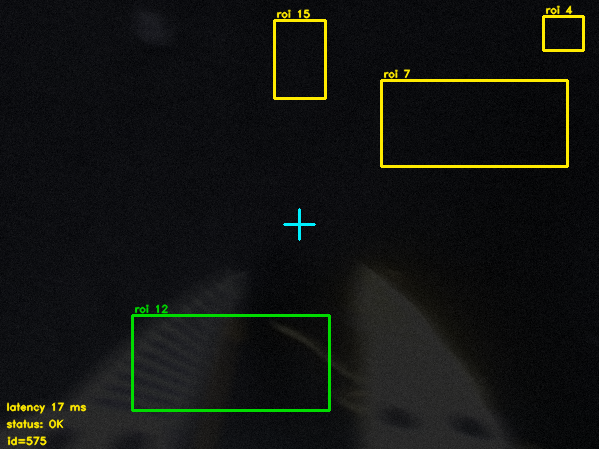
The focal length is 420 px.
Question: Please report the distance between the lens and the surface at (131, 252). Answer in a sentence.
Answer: The z-distance from the camera to the surface at (131, 252) is 143 mm.

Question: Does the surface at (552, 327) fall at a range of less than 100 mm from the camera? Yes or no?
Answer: no

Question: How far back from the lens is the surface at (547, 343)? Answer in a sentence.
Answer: The camera is separated from the surface at (547, 343) by 139 mm.

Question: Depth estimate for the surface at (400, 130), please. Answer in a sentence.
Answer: Measured from the camera, the surface at (400, 130) is 144 mm away.

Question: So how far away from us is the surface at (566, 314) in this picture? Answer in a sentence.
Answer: The photo places the surface at (566, 314) at a depth of 140 mm.

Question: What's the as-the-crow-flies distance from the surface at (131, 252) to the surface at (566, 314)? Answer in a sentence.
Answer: The direct distance between the surface at (131, 252) and the surface at (566, 314) works out to 145 mm.

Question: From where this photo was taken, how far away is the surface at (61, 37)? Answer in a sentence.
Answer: The surface at (61, 37) is at a depth of 146 mm.

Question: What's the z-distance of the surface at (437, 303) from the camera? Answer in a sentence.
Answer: The depth of the surface at (437, 303) is 141 mm.

